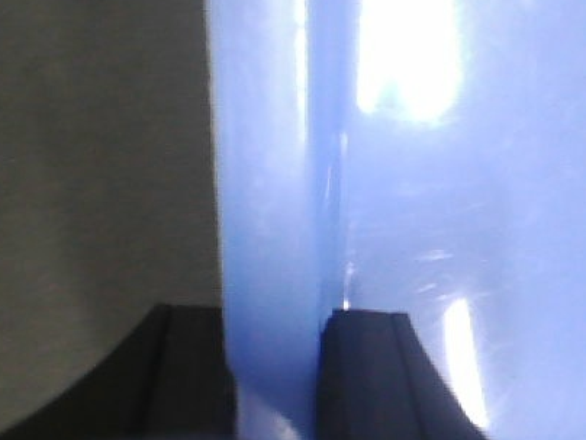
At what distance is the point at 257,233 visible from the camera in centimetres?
11.0

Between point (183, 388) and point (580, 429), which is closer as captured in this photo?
point (183, 388)

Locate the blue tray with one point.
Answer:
(543, 253)

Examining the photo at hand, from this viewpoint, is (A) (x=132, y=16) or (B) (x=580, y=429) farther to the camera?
(A) (x=132, y=16)

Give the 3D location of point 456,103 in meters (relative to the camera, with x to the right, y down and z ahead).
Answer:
(0.034, -0.024, 0.150)

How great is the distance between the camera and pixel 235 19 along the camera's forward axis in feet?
0.329

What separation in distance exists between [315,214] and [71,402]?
0.047 meters

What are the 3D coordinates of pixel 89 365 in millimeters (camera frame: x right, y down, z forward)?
(-92, 65, 321)

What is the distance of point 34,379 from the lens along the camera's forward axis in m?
0.316

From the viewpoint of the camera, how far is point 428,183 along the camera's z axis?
15.6 centimetres

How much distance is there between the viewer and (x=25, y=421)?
0.260 feet

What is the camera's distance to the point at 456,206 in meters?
0.158

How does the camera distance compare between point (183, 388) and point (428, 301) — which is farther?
point (428, 301)

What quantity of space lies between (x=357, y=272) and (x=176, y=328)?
0.065m

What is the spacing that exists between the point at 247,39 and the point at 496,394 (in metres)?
0.112

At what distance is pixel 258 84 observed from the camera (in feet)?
0.341

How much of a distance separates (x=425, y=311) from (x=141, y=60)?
0.205m

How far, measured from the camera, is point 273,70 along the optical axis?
4.06 inches
